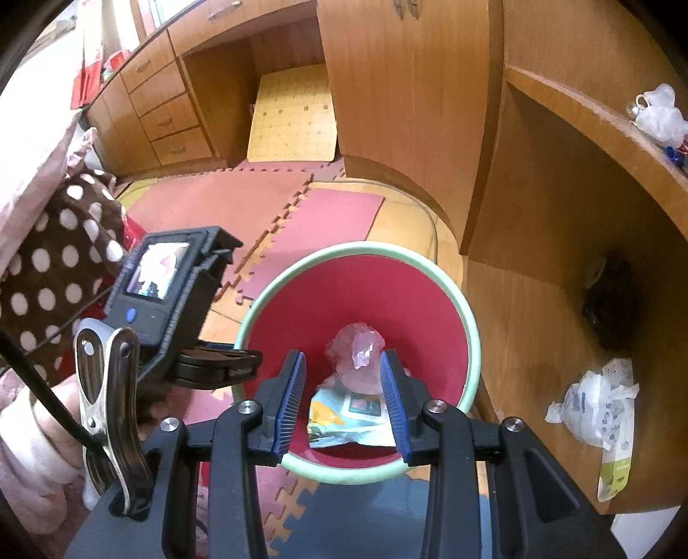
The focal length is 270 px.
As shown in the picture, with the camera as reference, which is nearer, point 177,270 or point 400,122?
point 177,270

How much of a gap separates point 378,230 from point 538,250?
414 millimetres

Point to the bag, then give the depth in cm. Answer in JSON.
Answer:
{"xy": [359, 361], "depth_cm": 26.6}

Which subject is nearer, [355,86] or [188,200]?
[355,86]

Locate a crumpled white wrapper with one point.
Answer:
(598, 413)

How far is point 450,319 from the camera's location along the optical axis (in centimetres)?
26.5

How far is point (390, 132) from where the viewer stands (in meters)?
0.580

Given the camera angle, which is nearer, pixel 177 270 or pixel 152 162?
pixel 177 270

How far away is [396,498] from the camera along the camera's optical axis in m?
0.329

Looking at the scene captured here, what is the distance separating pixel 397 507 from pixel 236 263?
0.665 metres

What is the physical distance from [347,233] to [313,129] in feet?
1.815

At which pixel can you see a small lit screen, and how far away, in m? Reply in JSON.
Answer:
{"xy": [157, 269], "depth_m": 0.147}

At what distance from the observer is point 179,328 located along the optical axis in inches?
5.07

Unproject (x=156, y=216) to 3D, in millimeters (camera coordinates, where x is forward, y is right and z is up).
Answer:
(943, -851, 328)

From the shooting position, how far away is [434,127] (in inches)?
17.50

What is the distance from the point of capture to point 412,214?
0.706 m

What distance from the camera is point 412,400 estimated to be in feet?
0.284

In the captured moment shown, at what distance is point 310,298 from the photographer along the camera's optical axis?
0.338 m

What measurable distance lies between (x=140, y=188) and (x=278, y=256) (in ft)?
4.667

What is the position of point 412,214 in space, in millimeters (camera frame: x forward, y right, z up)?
(705, 190, 209)
